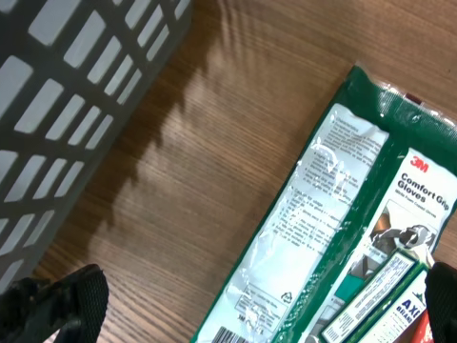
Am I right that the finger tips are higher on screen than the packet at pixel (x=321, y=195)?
no
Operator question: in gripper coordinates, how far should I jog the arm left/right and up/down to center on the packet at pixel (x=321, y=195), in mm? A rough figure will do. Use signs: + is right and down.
(41, 50)
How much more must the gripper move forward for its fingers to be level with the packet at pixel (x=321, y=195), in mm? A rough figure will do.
137
